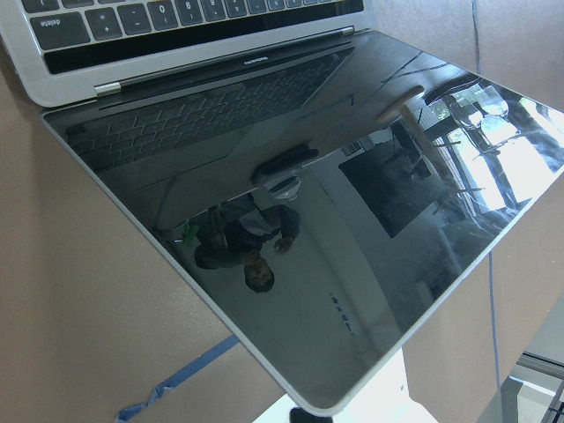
the spot at pixel (72, 393) depth: 9.8 in.
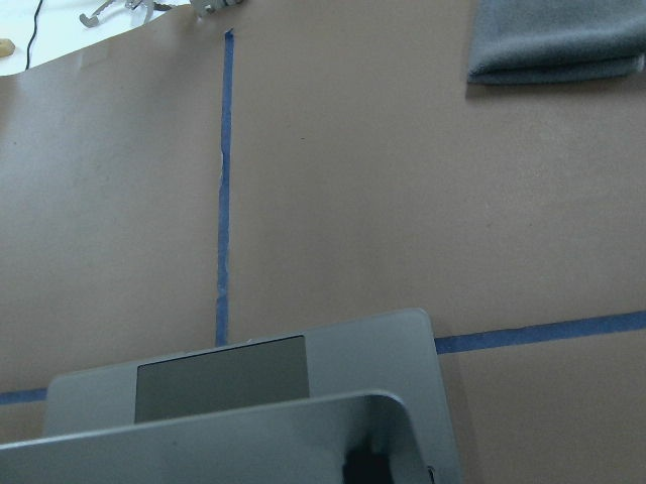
the spot at pixel (251, 310) depth: 13.7 in.
